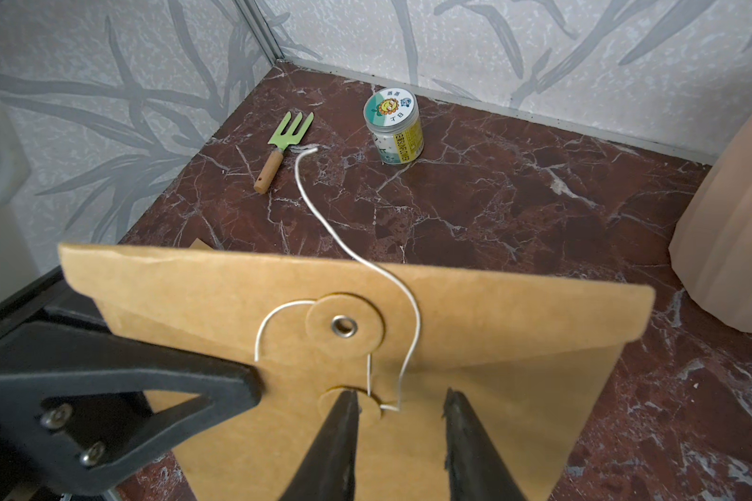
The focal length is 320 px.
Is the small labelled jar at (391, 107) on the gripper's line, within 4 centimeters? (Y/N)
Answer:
Y
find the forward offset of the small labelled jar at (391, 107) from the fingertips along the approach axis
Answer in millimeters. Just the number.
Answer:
445
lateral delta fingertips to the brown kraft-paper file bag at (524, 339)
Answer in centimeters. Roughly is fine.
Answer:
4 to the right
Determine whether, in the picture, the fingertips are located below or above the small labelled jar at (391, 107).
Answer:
below
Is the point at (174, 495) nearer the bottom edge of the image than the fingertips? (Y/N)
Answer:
Y
